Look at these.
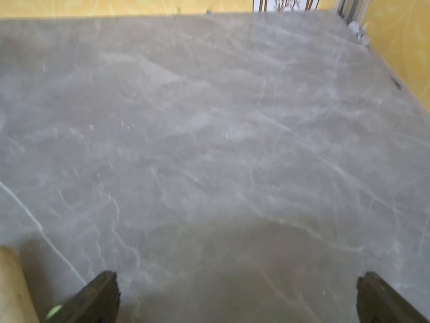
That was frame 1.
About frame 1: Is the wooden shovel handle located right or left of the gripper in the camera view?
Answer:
Left.
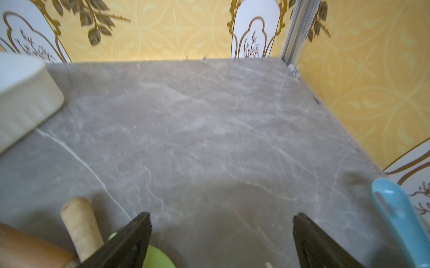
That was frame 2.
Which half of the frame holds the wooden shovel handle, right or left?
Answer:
Left.
